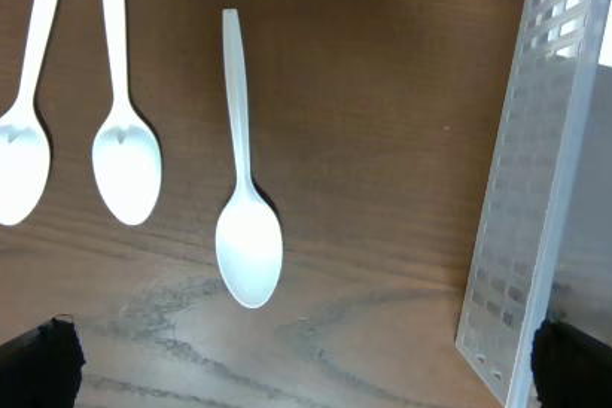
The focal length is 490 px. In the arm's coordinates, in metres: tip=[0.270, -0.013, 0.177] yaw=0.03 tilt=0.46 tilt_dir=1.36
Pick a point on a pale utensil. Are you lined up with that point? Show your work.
Pale utensil: pixel (15, 146)
Going straight down, the gripper lands at: (262, 230)
Gap right in the image ≈ -0.137 m
Gap up in the image ≈ 0.046 m
Image right, in the arm's axes = (cos(yaw), sin(yaw)) = (cos(0.03), sin(0.03)) = (1.000, 0.030)
Image up, in the arm's axes = (-sin(yaw), cos(yaw)) = (-0.030, 1.000)
Move = gap right · image right + gap up · image up = -0.137 · (1.000, 0.030) + 0.046 · (-0.030, 1.000) = (-0.138, 0.042) m
New position = tip + move = (0.270, -0.013) + (-0.138, 0.042) = (0.132, 0.029) m
Distance to move = √((-0.138)² + 0.042²) = 0.144 m
Lined up (within 0.02 m)? 0.144 ≥ 0.02, so no
